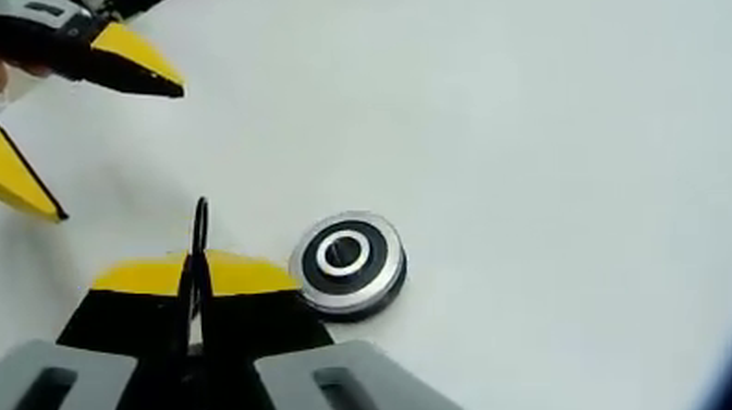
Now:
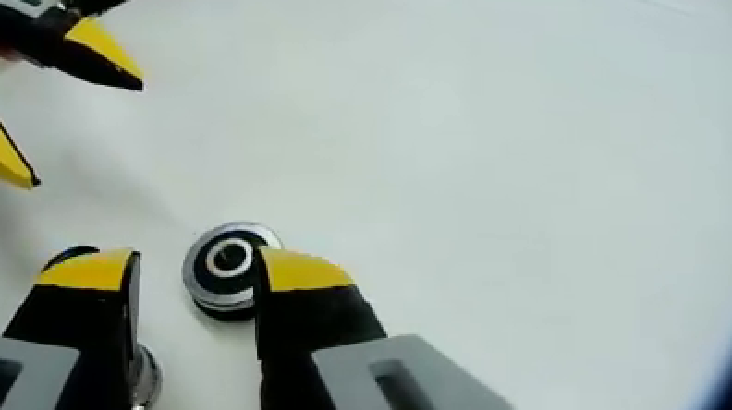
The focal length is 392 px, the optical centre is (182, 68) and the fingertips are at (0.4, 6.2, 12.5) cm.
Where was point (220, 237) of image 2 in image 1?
[329, 230]
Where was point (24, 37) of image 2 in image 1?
[51, 51]
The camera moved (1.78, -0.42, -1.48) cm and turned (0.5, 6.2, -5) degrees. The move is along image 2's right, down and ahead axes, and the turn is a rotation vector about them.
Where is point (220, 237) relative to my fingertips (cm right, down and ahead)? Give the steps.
Match in image 1: (329, 230)
Lens distortion: too large to triangulate
Depth ~ 15.0 cm
Right of the camera ~ 1.6 cm
Down from the camera ~ 6.9 cm
Offset = (right, down, depth) - fingertips = (1.6, 6.9, 15.0) - (0.4, 6.2, 12.5) = (1.2, 0.7, 2.5) cm
Between the fingers? no
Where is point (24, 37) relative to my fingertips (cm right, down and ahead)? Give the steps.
Match in image 1: (51, 51)
Lens distortion: too large to triangulate
Depth ~ 20.3 cm
Right of the camera ~ -8.6 cm
Down from the camera ~ -1.7 cm
Offset = (right, down, depth) - fingertips = (-8.6, -1.7, 20.3) - (0.4, 6.2, 12.5) = (-9.0, -7.9, 7.8) cm
Between the fingers? no
